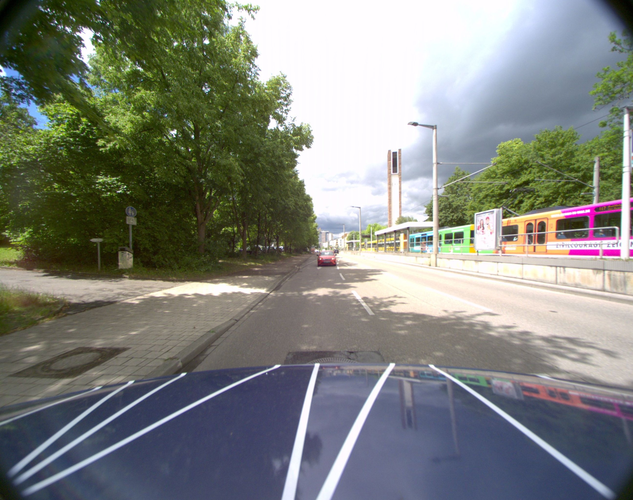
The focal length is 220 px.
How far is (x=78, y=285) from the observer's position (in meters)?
7.54

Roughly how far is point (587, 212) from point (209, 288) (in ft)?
59.8

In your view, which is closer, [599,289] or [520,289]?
[599,289]

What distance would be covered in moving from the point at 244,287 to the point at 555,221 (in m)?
17.2

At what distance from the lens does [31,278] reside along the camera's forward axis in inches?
319

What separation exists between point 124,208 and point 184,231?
10.8ft

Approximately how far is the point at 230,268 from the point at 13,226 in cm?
1008

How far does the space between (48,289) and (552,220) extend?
74.6 ft

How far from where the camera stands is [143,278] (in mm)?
8963

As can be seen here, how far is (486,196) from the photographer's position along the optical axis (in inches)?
946

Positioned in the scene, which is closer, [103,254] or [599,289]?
[599,289]

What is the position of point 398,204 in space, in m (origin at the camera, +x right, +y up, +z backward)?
(27.92, 16.51, -76.61)

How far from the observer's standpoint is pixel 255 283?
10.3 m

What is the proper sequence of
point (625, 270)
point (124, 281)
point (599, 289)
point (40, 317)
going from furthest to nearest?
point (124, 281), point (599, 289), point (625, 270), point (40, 317)

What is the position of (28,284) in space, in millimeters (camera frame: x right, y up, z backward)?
(-9490, -1036, -7287)

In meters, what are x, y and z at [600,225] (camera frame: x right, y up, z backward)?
(15.94, 1.52, -12.55)

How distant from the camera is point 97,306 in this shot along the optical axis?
5744mm

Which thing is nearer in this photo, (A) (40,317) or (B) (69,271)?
(A) (40,317)

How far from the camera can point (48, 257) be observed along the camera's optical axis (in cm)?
1035

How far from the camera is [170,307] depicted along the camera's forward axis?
242 inches

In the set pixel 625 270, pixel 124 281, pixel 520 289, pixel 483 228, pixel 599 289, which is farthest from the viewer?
pixel 483 228

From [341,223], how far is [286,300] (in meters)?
66.3

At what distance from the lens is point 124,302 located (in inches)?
245
